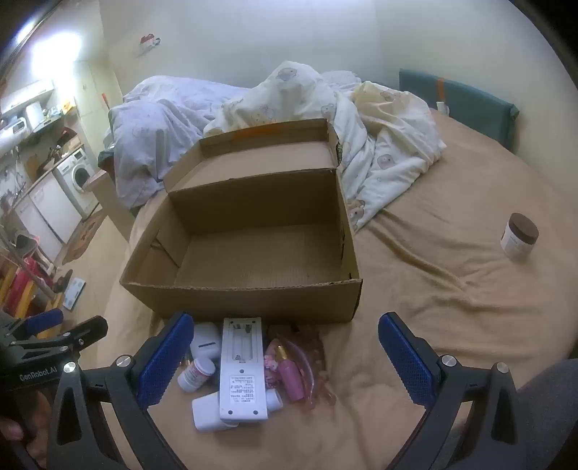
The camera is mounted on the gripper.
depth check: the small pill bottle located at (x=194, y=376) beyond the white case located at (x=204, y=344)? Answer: no
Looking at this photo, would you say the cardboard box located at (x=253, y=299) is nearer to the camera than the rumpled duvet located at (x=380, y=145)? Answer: yes
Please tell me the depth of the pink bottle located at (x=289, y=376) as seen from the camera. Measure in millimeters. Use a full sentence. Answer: From the viewpoint of this photo, the pink bottle located at (x=289, y=376) is 204 mm away.
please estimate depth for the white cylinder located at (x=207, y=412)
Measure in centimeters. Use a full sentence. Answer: The white cylinder located at (x=207, y=412) lies at roughly 17.3 cm from the camera.
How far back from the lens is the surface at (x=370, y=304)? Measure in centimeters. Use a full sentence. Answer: The distance between the lens and the surface at (x=370, y=304) is 26.4 cm.
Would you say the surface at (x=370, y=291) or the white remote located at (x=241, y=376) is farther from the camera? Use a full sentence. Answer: Of the surface at (x=370, y=291) and the white remote located at (x=241, y=376), the one farther from the camera is the surface at (x=370, y=291).
